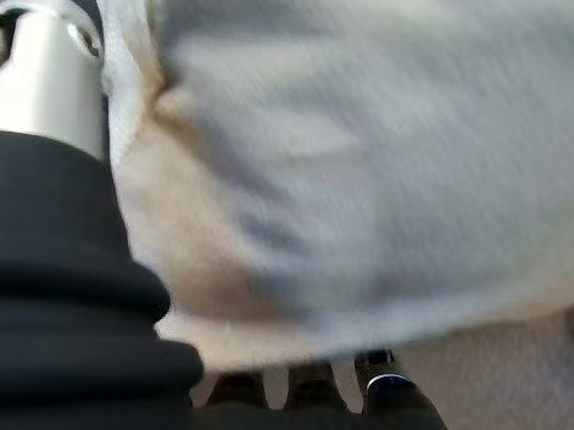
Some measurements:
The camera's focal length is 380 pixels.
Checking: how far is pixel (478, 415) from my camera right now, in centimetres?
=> 37 centimetres.
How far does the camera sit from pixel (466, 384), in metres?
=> 0.38 metres.
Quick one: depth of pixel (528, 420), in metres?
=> 0.35 metres.
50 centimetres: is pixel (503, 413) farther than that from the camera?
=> No.
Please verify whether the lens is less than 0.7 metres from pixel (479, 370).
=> Yes.
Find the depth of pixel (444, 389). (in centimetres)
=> 39 centimetres.
